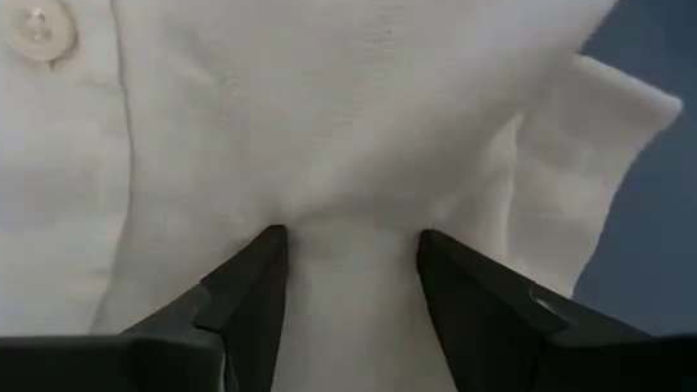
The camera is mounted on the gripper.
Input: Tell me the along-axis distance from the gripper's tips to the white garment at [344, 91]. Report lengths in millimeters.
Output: 6 millimeters
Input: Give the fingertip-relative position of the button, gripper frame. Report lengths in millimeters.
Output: left 78 millimeters / up 57 millimeters / forward 10 millimeters
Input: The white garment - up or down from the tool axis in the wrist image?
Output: up
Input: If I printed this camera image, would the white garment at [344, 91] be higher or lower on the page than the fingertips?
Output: higher
